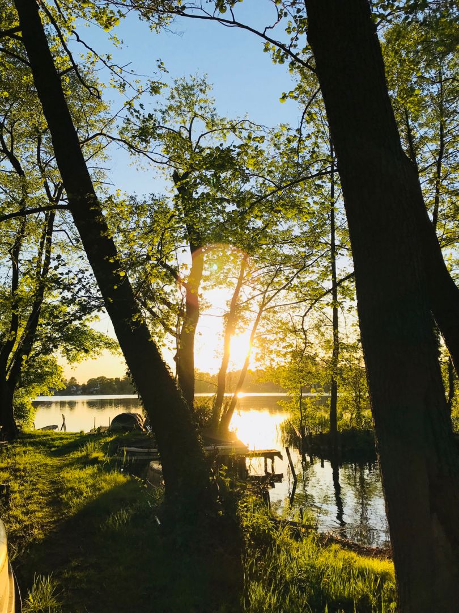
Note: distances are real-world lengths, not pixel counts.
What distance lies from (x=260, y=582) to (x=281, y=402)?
21092 mm

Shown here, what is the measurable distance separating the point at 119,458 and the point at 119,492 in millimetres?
4893

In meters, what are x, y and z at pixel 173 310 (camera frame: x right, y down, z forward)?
(-1.09, 0.08, 8.19)

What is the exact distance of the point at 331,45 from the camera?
329cm

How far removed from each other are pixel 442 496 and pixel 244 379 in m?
20.4

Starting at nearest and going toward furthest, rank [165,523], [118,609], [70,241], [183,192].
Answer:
1. [118,609]
2. [165,523]
3. [183,192]
4. [70,241]

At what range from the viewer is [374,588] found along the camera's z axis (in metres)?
5.03

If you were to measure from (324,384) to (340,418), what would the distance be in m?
11.5

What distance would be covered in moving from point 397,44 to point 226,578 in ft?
28.2

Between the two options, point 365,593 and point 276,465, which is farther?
point 276,465

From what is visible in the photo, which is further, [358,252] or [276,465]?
[276,465]

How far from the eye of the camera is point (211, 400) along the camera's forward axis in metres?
25.2

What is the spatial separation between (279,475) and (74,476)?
10012 millimetres

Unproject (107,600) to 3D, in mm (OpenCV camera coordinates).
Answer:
(-1291, 3107, 4449)

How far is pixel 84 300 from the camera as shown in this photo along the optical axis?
433 inches

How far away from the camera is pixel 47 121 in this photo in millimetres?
7043

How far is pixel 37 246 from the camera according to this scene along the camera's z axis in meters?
17.7

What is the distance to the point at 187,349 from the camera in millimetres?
15820

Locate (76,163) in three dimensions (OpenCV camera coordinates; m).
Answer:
(-2.58, -2.41, 7.11)

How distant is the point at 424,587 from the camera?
284cm

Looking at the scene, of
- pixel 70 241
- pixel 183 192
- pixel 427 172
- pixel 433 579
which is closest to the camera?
pixel 433 579

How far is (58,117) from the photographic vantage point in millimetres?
6992
